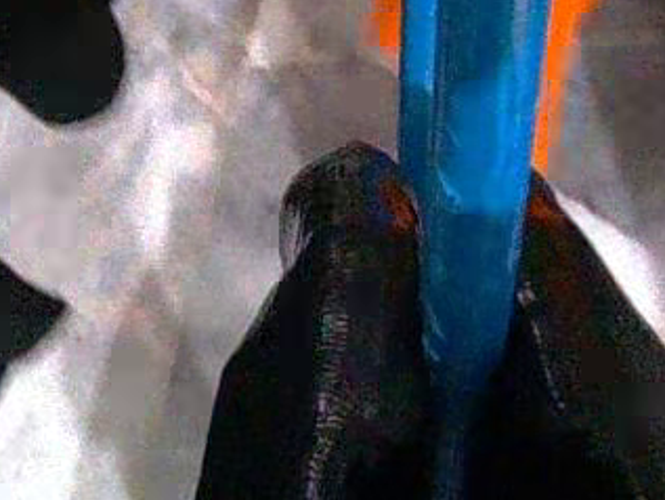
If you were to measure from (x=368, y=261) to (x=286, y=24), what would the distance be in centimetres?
76.1

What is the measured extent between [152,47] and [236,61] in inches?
3.35

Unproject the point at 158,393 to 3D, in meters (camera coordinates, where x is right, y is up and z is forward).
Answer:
(-0.143, -0.117, 0.721)

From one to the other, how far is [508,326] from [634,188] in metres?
0.746

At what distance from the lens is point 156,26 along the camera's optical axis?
31.99 inches

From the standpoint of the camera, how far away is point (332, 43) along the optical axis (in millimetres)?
789

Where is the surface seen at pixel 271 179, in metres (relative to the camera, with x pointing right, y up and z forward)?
(-0.054, 0.064, 0.762)

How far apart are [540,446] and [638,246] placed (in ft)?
2.393

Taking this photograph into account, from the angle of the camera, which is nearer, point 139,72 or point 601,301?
point 601,301

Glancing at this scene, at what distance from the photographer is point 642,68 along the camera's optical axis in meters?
0.795

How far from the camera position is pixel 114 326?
73.9 centimetres

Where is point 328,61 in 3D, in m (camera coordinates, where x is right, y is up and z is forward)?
(-0.004, 0.176, 0.785)

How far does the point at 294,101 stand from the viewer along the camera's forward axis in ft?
2.555

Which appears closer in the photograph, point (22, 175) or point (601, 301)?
point (601, 301)

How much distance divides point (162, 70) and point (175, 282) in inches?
8.09

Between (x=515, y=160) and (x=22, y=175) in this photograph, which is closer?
(x=515, y=160)

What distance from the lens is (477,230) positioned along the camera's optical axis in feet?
0.196

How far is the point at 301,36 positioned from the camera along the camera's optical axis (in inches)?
31.20

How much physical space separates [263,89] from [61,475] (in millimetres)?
371

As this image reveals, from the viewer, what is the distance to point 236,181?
765mm

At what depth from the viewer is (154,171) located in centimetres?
77.4
